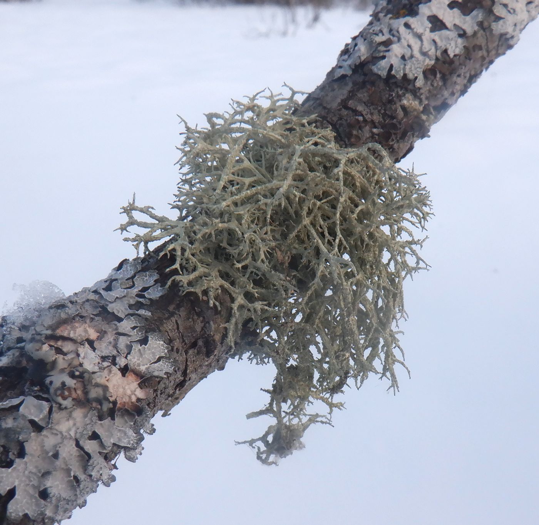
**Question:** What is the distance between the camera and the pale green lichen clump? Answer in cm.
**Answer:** 13.2 cm

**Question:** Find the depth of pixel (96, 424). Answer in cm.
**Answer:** 11.4 cm

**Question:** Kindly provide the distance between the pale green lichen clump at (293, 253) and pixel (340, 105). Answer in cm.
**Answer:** 2.9 cm

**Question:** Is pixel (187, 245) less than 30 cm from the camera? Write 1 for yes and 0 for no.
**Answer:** 1

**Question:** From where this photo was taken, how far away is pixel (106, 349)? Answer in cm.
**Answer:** 11.8 cm

